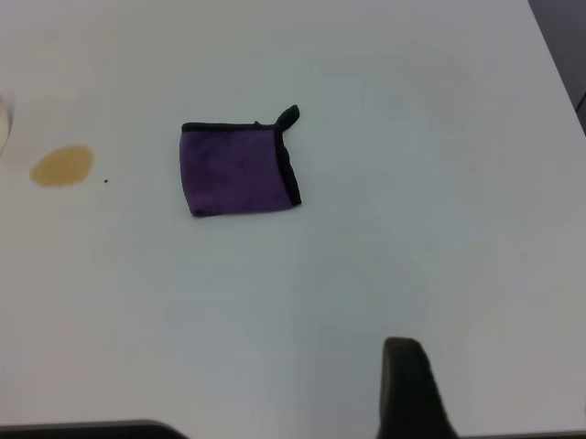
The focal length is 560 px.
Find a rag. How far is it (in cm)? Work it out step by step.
Location: (240, 172)
Edges: (181, 166), (288, 158)
Apparent size = √((288 - 181)² + (166 - 158)²) = 107 px
Real size ≈ 11.3 cm
Depth = focal length × real size / apparent size = 560 × 11.3 / 107 = 59.1 cm
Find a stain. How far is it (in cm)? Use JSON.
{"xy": [61, 165], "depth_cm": 59.5}
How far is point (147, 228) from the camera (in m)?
0.55
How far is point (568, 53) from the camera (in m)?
0.81
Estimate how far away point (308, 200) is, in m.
0.57
